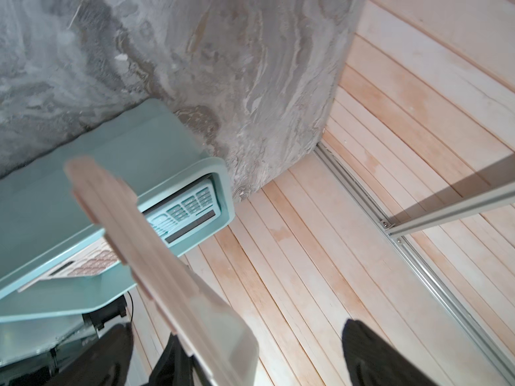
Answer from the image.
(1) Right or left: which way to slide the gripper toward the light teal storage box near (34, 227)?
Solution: left
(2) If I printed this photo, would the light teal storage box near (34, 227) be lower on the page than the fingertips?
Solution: no
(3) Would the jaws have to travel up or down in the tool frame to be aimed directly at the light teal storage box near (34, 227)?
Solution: down
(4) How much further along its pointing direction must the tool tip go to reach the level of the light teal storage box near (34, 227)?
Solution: 13 cm
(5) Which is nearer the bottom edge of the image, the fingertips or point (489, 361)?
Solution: point (489, 361)
